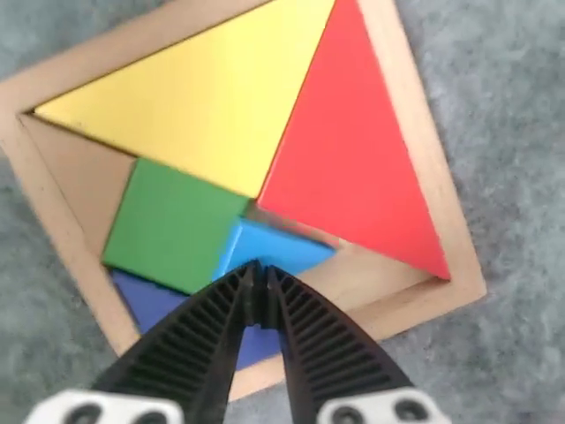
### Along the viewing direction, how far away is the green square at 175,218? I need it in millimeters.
The camera is 121 mm from the green square at 175,218.

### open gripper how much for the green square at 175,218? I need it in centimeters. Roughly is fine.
Close to 3 cm.

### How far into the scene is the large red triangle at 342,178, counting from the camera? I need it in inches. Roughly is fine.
5 in, roughly.

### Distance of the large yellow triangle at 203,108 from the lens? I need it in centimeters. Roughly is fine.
Looks like 12 cm.

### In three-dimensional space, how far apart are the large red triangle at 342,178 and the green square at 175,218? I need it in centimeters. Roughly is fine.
Roughly 5 cm in a straight line.

